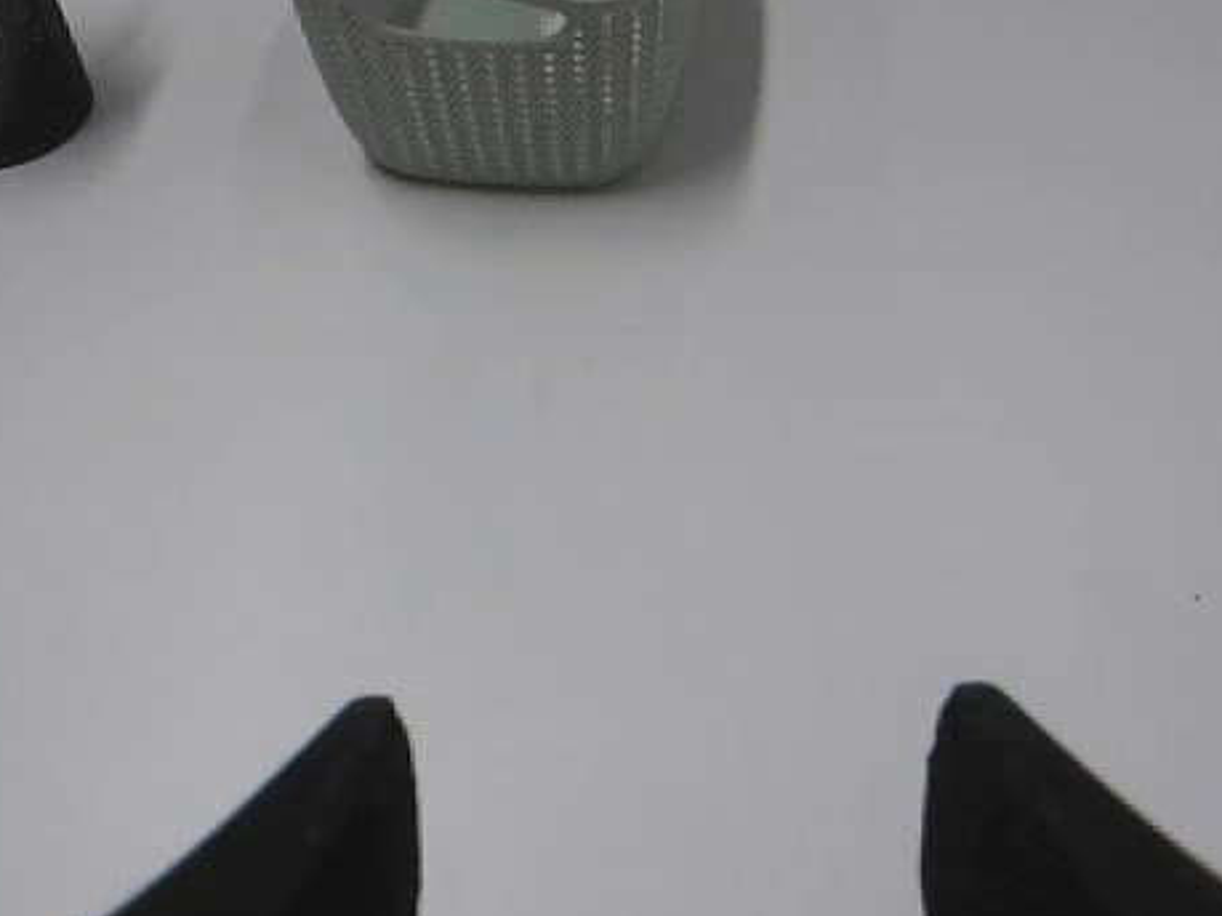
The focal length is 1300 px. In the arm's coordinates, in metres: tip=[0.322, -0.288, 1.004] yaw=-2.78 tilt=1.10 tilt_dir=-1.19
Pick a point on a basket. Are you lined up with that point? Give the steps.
Basket: at (496, 49)
Going straight down, the gripper lands: below the picture
Offset right in the picture: about -0.060 m
Offset up in the picture: about 0.358 m
Picture right, in the arm's axes = (cos(yaw), sin(yaw)) = (cos(-2.78), sin(-2.78)) = (-0.935, -0.354)
Picture up, in the arm's axes = (-sin(yaw), cos(yaw)) = (0.354, -0.935)
Move = offset right * picture right + offset up * picture up = -0.060 * (-0.935, -0.354) + 0.358 * (0.354, -0.935) = (0.183, -0.313) m
Target = tip + move = (0.322, -0.288) + (0.183, -0.313) = (0.505, -0.601) m
Length of the move = sqrt(0.183^2 + (-0.313)^2) = 0.363 m
Lined up (within 0.02 m)? 0.363 >= 0.02, so no
